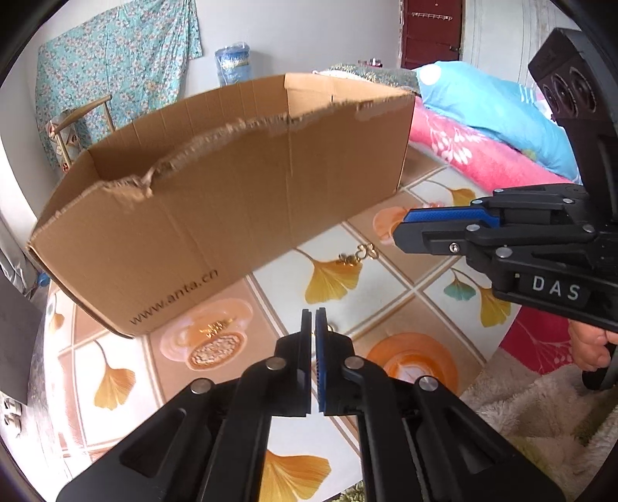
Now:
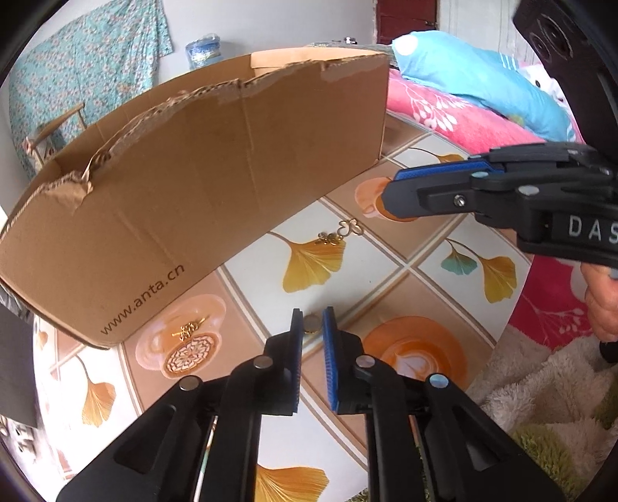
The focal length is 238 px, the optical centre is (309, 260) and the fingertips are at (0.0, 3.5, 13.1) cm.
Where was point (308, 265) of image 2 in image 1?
[328, 281]
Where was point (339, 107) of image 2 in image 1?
[368, 143]
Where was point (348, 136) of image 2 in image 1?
[373, 168]
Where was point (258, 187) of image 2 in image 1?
[291, 208]
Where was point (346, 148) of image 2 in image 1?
[369, 179]
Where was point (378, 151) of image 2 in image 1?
[397, 183]
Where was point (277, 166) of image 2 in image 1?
[310, 192]
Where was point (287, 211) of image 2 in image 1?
[313, 230]
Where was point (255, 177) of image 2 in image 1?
[289, 198]
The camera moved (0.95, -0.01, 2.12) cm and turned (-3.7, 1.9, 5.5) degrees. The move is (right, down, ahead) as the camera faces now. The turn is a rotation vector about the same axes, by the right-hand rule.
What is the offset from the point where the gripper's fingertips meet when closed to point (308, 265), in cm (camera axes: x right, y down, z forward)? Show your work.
Match in image 1: (328, 281)
Lens distortion: small
Without the rotation = (328, 281) rotated by (3.7, -1.9, -5.5) degrees = (321, 264)
Disparity in x = 321 − 308 = 13 px
Pixels from centre = 321 − 309 = 12 px
Depth = (focal length × move right − pixels from centre × move ahead) / disparity = (238 × 0.95 − 12 × 2.12) / 13 = (226.1 − 25.44) / 13 = 200.66 / 13 = 15.4 cm
Right of the camera = (x − centre x) × depth / focal length = (308 − 309) × 15.4 / 238 = -0.1 cm
Down from the camera = (y − centre y) × depth / focal length = (265 − 260) × 15.4 / 238 = 0.3 cm
From the fingertips = (right, down, depth) − fingertips = (-0.1, 0.3, 15.4) − (0.0, 3.5, 13.1) = (-0.1, -3.2, 2.3) cm
Between the fingers? no
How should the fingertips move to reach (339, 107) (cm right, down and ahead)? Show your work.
Match in image 1: (368, 143)
Lens distortion: too large to triangulate
Depth ≈ 13.5 cm
Right of the camera ≈ 2.1 cm
Down from the camera ≈ -10.3 cm
From the fingertips = (right, down, depth) − fingertips = (2.1, -10.3, 13.5) − (0.0, 3.5, 13.1) = (2.1, -13.8, 0.4) cm
Between the fingers? no
